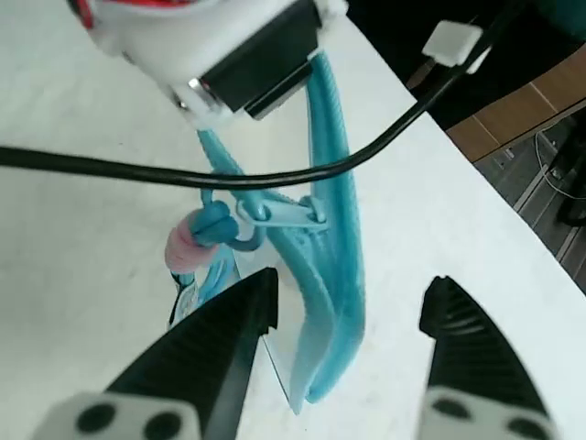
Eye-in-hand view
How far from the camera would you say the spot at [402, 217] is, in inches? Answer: 16.4 inches
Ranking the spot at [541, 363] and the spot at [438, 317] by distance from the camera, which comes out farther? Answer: The spot at [541, 363]
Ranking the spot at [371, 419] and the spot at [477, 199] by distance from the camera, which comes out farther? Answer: The spot at [477, 199]
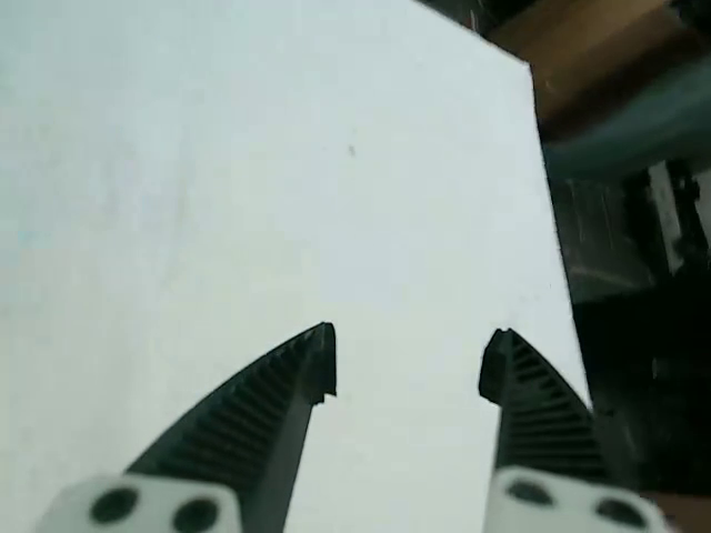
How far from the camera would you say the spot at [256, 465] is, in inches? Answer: 3.4 inches
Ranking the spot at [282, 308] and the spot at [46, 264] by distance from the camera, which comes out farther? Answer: The spot at [282, 308]
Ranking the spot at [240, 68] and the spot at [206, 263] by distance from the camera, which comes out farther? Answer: The spot at [240, 68]
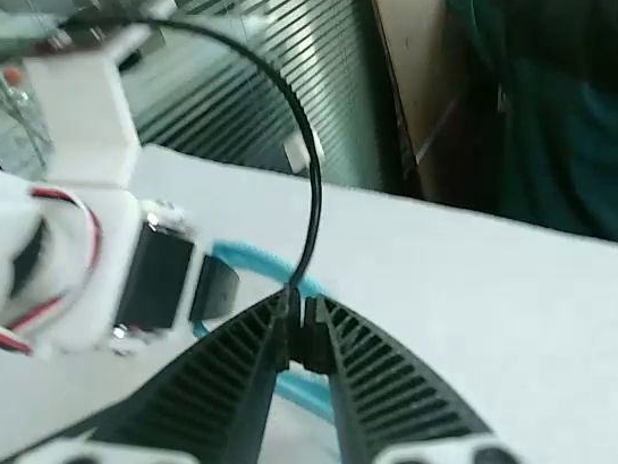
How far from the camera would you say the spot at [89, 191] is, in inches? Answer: 5.7 inches
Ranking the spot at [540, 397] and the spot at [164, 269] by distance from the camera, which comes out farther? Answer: The spot at [540, 397]
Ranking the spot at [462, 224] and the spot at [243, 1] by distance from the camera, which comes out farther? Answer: The spot at [243, 1]
